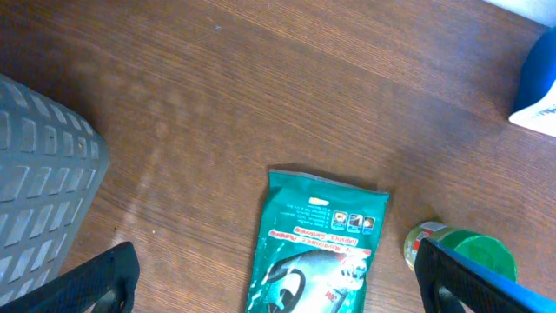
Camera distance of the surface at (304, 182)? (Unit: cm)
32.2

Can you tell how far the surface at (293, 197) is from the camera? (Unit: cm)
31.6

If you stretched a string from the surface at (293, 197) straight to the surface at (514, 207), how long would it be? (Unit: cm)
28.0

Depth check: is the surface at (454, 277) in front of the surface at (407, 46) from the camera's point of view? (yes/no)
yes

